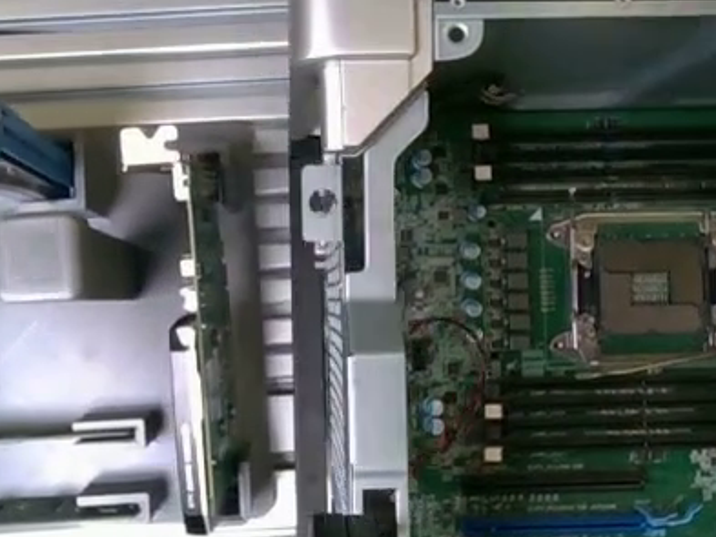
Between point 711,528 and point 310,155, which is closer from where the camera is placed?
point 310,155

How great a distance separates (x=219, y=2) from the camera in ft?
1.25

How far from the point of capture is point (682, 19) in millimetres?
232

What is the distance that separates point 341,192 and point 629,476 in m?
0.24

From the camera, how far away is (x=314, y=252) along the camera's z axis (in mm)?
360

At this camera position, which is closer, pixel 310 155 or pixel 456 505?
pixel 310 155

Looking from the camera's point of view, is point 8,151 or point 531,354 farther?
point 531,354

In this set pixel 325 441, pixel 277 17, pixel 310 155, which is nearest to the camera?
pixel 310 155

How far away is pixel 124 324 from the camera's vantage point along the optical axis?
14.12 inches

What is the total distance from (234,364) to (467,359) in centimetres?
11.8

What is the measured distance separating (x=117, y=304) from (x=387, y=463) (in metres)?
0.20

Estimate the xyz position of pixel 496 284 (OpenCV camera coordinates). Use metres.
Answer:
(0.069, 0.008, 0.371)

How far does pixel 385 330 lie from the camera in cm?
21.9

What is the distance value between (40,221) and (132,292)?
0.13 metres

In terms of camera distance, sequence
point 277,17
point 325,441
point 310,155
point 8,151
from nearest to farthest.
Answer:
point 8,151
point 310,155
point 325,441
point 277,17

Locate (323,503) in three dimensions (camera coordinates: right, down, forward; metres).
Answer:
(-0.018, 0.119, 0.361)

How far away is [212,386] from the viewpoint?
0.30 meters

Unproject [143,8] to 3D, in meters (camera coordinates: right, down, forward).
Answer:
(-0.116, -0.140, 0.377)

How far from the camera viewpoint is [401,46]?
0.710 feet

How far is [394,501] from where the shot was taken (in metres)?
0.21

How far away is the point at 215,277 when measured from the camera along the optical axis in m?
0.32

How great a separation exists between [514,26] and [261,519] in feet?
0.89

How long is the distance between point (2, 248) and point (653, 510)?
329mm
